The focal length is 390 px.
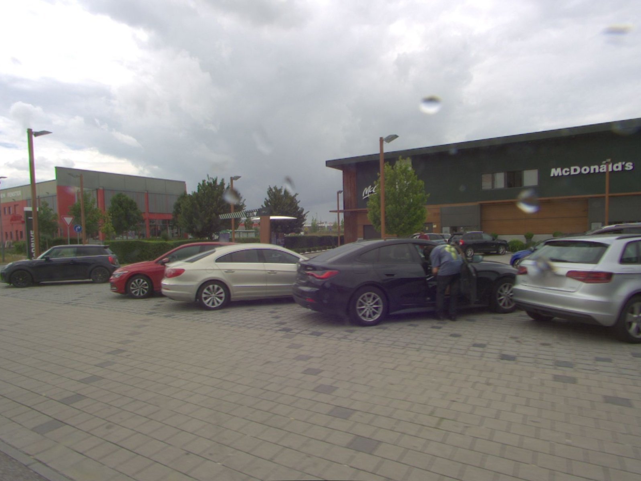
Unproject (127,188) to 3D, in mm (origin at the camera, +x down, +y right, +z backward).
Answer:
(-8548, -32779, -66663)

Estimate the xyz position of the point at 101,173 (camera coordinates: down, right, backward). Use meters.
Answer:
(-10.28, -35.27, -62.90)

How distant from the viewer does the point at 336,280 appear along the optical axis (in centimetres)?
656

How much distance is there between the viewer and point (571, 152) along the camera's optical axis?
33311 millimetres

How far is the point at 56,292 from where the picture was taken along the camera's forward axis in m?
12.1

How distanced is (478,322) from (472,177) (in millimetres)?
33355

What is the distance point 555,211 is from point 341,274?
33949 mm

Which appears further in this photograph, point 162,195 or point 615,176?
point 162,195

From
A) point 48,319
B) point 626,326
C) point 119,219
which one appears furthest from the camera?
point 119,219

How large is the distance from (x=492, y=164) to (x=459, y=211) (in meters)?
4.99

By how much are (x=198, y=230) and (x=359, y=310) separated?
2784 cm

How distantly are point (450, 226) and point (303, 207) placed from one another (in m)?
15.0

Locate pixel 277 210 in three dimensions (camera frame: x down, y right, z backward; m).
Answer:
(-3.01, -4.52, -40.78)

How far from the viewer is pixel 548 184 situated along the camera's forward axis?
34.3 metres

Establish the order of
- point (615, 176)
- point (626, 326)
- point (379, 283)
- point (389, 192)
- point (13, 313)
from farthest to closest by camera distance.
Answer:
1. point (615, 176)
2. point (389, 192)
3. point (13, 313)
4. point (379, 283)
5. point (626, 326)

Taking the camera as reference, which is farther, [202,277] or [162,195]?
[162,195]

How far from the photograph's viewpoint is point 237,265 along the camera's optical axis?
876cm

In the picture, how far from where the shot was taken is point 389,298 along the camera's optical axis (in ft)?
22.4

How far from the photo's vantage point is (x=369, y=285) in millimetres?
6946

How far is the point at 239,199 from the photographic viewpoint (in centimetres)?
3551

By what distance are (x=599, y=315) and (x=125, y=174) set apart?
237 feet

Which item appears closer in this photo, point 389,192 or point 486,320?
point 486,320

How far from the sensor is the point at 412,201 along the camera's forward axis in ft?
61.2
